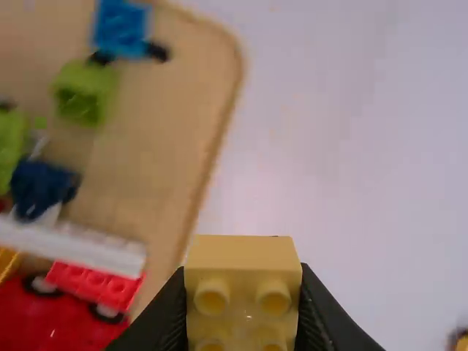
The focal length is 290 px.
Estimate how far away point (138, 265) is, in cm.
19.2
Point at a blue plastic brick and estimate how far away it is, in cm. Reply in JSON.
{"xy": [121, 30], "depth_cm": 19.0}
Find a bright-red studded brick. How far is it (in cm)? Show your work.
Pixel: (96, 284)
Edges: (45, 278), (134, 294)
Size in pixels = √((134 - 45)² + (294 - 278)²) = 90 px
Real size ≈ 6.4 cm
Distance = focal length × real size / size in pixels = 290 × 6.4 / 90 = 20.6 cm
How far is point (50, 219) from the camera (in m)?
0.187
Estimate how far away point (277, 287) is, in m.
0.077
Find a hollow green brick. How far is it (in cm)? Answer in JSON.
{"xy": [82, 96], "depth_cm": 19.2}
